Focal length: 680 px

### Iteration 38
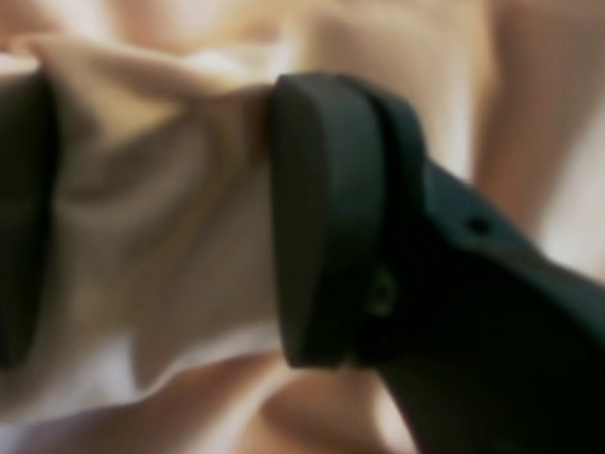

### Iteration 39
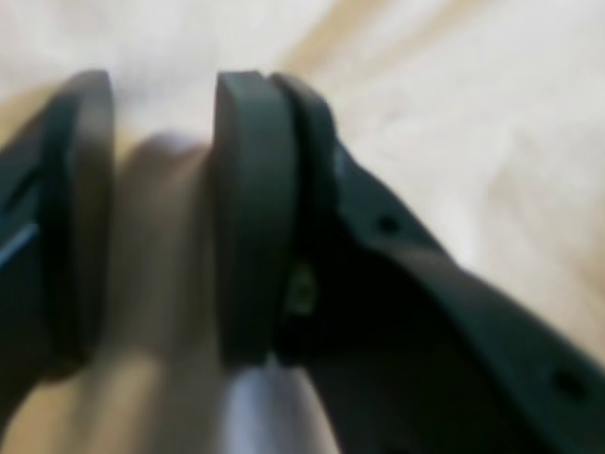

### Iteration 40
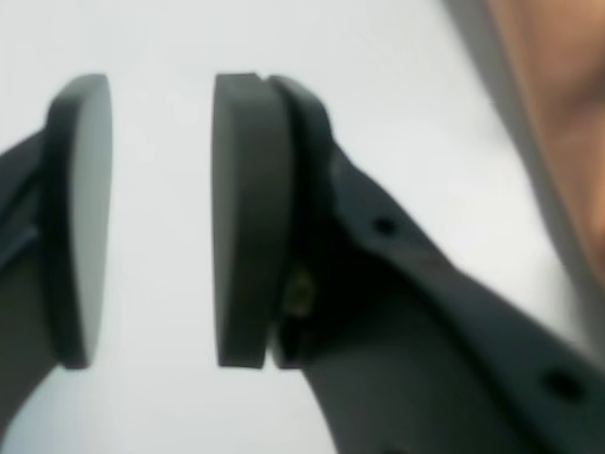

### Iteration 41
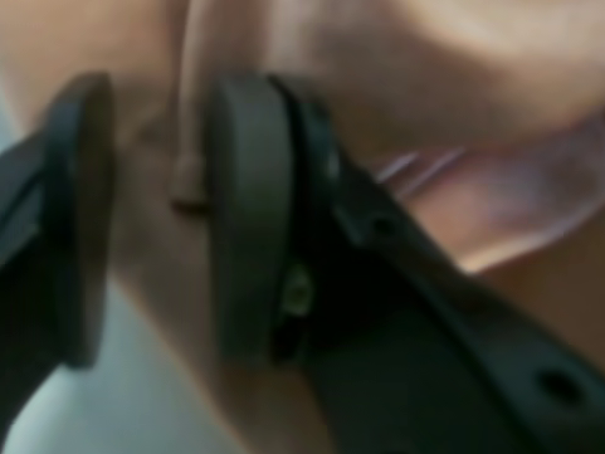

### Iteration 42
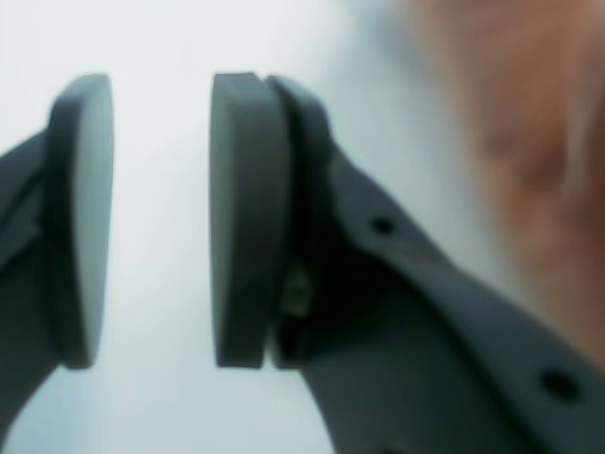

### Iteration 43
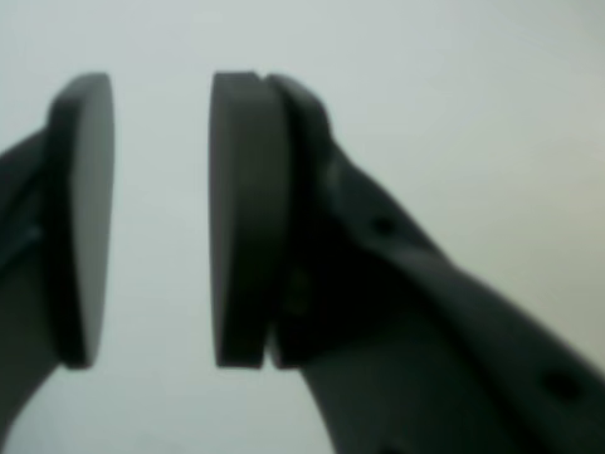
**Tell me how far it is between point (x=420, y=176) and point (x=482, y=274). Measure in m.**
about 0.033 m

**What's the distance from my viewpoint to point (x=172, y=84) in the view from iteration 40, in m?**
about 0.170 m

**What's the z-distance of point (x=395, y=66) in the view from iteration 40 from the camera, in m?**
about 0.183 m

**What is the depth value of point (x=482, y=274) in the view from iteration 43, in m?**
about 0.215 m

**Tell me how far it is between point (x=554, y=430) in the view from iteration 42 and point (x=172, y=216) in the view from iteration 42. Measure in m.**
about 0.107 m

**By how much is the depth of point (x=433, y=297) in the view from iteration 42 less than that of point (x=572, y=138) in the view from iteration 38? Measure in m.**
0.059 m

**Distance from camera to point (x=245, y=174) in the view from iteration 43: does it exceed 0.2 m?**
no

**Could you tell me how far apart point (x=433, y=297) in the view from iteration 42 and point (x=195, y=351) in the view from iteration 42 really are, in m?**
about 0.086 m

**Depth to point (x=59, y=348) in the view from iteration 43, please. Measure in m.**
about 0.095 m

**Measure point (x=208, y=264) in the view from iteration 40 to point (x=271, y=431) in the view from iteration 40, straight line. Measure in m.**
about 0.039 m

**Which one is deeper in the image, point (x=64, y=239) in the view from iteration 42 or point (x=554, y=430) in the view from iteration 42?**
point (x=64, y=239) in the view from iteration 42

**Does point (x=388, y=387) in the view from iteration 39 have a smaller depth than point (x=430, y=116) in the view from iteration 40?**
yes

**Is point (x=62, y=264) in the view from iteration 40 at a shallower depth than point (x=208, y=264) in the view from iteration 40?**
yes

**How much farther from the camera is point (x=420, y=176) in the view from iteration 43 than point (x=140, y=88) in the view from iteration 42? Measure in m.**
0.058 m

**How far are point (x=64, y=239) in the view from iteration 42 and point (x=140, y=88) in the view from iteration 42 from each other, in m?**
about 0.083 m

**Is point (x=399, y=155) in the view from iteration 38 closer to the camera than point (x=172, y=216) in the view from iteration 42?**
yes

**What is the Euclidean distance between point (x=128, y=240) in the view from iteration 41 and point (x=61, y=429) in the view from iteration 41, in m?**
about 0.033 m

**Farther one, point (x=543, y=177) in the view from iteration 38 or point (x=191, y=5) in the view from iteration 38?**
point (x=543, y=177) in the view from iteration 38

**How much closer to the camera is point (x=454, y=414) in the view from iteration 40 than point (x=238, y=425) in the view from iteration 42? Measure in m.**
0.078 m

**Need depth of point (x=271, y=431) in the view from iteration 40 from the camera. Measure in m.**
about 0.157 m

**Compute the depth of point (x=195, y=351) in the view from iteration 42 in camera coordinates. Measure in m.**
about 0.150 m

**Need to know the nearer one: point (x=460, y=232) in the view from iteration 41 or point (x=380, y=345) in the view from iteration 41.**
point (x=380, y=345) in the view from iteration 41

